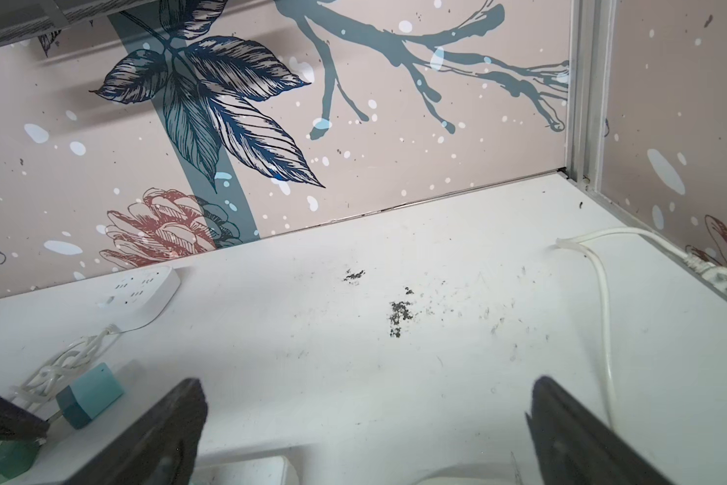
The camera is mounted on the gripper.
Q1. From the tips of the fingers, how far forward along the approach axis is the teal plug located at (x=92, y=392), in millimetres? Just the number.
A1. 160

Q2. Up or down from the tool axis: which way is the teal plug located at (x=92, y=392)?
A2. down

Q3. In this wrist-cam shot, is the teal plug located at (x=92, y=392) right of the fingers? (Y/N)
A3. N

